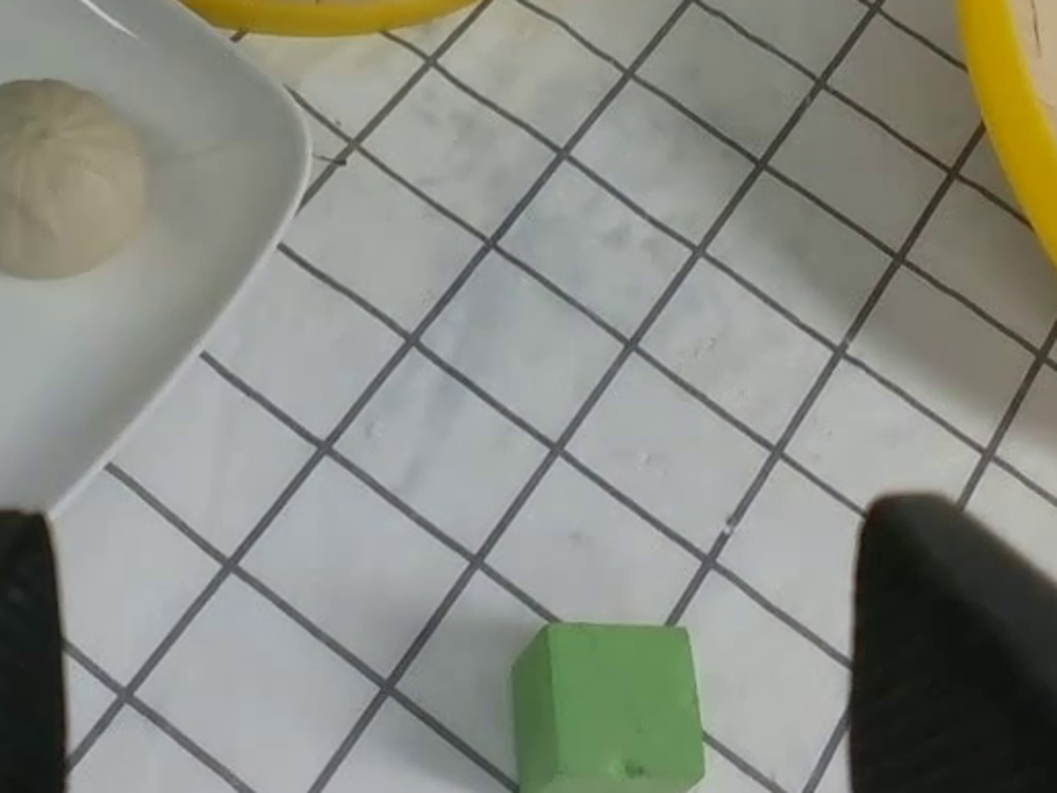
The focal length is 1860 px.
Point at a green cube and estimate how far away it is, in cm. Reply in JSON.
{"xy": [608, 723], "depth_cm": 41.7}
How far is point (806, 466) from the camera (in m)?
0.504
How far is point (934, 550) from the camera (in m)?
0.105
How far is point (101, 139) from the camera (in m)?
0.470
